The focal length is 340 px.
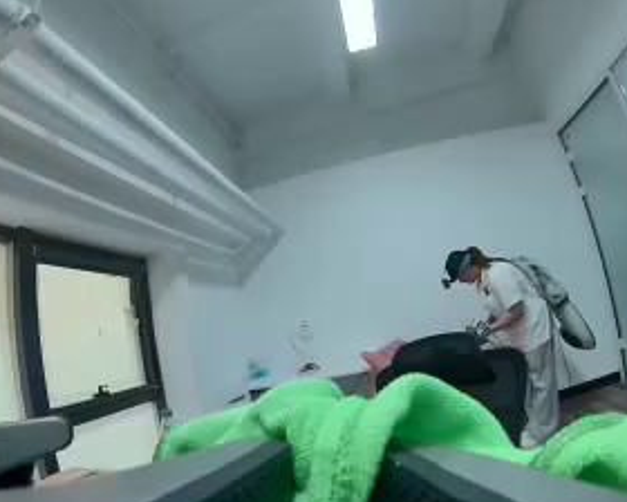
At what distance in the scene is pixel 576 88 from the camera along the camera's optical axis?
84.06 inches

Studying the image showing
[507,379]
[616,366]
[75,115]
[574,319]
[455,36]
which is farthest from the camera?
[455,36]

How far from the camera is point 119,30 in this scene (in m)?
1.873

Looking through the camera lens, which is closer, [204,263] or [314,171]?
[204,263]

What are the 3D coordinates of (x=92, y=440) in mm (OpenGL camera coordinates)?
(-1145, -949, -1410)

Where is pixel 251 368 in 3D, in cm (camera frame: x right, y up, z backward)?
(-55.2, -103.5, -284.6)

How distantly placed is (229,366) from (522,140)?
10.662 ft

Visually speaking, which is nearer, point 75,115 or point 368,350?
point 75,115

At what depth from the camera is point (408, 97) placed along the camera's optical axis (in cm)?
308.7

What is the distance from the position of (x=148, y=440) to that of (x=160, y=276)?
3.408ft

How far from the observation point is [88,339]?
1611 millimetres

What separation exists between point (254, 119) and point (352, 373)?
265.0cm

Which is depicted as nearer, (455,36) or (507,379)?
(507,379)

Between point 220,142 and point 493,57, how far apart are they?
114.74 inches

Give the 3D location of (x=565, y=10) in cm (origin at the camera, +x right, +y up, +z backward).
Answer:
(188.4, 188.3, -188.8)

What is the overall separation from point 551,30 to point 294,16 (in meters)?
2.097

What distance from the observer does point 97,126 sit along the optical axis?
1.274 m

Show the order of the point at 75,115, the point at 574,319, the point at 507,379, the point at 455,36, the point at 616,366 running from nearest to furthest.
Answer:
1. the point at 507,379
2. the point at 75,115
3. the point at 574,319
4. the point at 616,366
5. the point at 455,36

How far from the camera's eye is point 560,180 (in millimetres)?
2586

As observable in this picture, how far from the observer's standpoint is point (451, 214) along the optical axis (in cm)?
276.3

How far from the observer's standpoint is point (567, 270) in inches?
95.84

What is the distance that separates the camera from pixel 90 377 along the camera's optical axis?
1550 millimetres

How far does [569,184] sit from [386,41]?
2118 mm
